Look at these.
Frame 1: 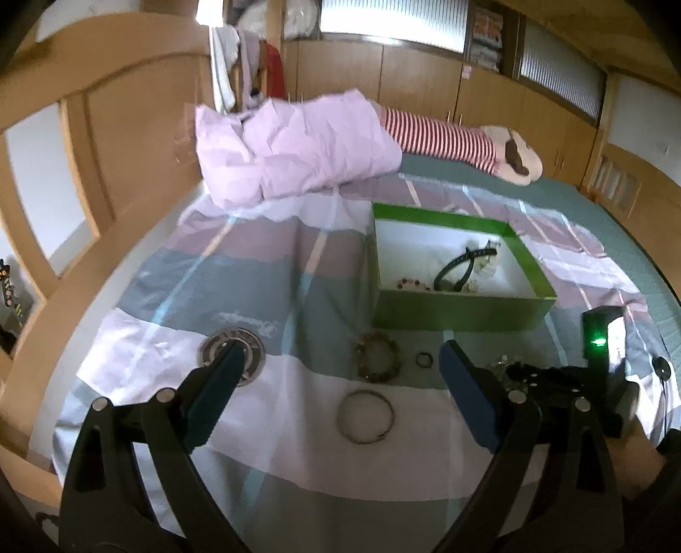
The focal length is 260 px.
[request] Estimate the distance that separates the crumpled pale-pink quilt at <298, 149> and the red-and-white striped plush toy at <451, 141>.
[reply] 69.6 cm
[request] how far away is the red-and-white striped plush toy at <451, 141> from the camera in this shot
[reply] 90.5 cm
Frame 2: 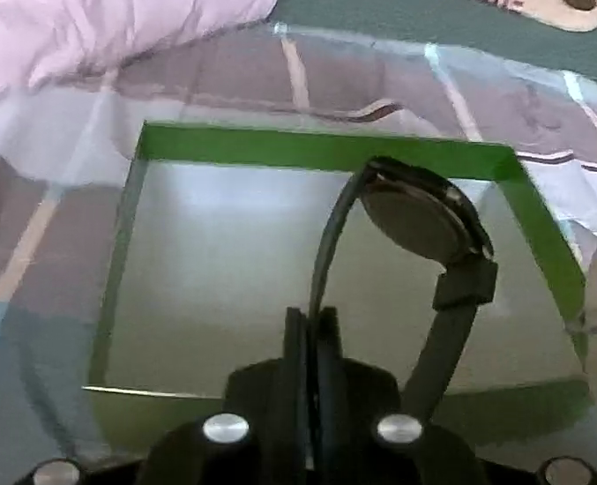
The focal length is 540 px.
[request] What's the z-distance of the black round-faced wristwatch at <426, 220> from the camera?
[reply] 12.7 cm
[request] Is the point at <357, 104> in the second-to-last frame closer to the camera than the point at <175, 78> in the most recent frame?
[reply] nope
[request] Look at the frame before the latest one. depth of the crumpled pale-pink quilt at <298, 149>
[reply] 55.6 cm
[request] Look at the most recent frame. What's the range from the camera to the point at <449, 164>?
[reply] 40.0 cm
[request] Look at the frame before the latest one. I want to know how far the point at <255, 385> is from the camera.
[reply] 25.3 cm
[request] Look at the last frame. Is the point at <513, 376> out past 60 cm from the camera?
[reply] nope
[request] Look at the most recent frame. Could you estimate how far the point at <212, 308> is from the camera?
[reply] 34.2 cm
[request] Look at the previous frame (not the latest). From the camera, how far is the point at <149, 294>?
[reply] 32.7 cm
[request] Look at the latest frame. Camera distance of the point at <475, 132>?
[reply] 54.6 cm
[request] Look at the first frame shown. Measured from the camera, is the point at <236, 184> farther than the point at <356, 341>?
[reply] yep
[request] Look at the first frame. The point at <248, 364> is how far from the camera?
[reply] 27.1 cm
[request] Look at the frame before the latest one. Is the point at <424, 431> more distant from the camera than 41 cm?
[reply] nope
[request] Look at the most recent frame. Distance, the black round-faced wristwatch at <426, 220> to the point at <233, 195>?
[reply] 28.1 cm
